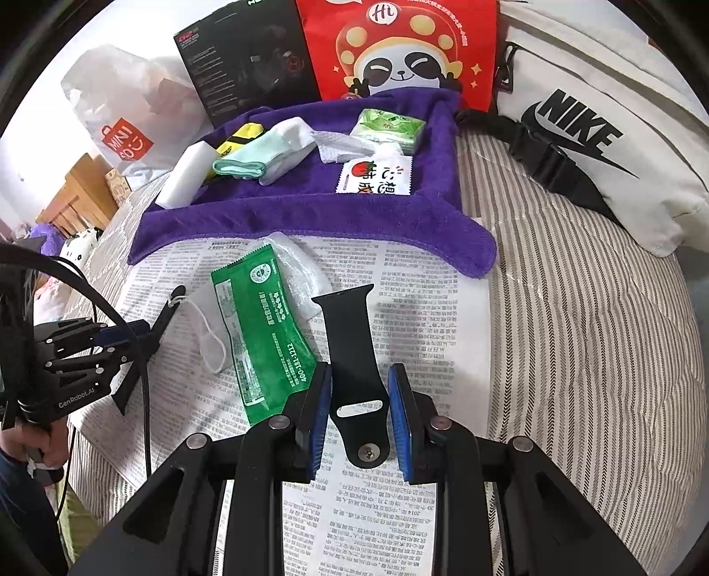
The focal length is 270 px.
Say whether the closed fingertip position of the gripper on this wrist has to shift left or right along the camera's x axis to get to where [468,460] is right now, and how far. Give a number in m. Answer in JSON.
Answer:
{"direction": "right", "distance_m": 0.028}

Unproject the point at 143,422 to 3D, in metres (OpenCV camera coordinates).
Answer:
(-0.174, 0.098, 0.150)

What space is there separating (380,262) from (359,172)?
0.288 feet

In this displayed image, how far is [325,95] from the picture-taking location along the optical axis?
289 millimetres

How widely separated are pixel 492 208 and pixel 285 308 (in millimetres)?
183

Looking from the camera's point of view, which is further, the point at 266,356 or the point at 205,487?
the point at 266,356

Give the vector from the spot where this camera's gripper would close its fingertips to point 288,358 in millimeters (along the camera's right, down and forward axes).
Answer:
(-43, -3, 25)

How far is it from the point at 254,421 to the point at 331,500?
6.2cm

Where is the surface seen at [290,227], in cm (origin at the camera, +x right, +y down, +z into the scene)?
(-5.5, -5.8, 20.7)

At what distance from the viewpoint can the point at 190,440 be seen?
6.2cm

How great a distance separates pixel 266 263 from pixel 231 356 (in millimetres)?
71

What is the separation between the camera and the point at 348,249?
198 mm

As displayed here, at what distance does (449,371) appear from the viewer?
0.140m

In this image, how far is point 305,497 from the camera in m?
0.119

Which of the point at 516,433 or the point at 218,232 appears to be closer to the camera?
the point at 516,433

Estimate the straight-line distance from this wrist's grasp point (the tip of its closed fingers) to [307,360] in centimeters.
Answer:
3.9

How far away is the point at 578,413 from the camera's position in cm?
11.4

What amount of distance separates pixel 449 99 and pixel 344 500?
37.8cm

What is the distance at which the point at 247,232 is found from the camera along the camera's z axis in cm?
21.8

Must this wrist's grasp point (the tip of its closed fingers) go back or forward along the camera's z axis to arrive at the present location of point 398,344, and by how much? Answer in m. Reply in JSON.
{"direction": "forward", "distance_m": 0.026}

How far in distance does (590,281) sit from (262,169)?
289mm

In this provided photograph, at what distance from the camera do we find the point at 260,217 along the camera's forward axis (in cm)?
20.4

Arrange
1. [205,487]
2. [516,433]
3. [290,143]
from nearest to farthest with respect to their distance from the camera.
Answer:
[205,487] < [516,433] < [290,143]

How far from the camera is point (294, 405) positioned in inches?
3.54

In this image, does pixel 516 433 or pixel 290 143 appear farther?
pixel 290 143

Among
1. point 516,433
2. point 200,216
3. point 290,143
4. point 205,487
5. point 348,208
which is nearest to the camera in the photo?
point 205,487

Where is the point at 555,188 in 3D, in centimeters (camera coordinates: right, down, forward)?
(19.1, -10.9, 19.8)
